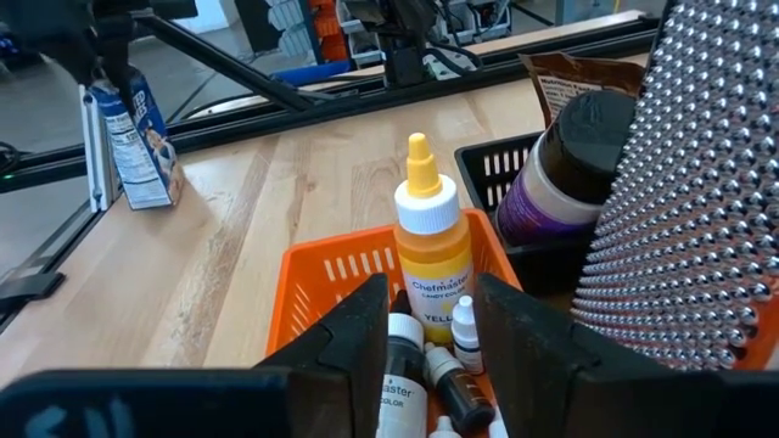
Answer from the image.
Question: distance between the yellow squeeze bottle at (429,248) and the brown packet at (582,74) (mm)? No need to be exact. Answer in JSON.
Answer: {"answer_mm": 121}

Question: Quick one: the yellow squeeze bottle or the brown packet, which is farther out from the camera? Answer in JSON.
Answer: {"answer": "brown packet"}

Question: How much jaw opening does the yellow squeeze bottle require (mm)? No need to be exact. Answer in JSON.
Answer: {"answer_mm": 33}

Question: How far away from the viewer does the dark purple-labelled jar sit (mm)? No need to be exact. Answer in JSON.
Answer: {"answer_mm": 161}

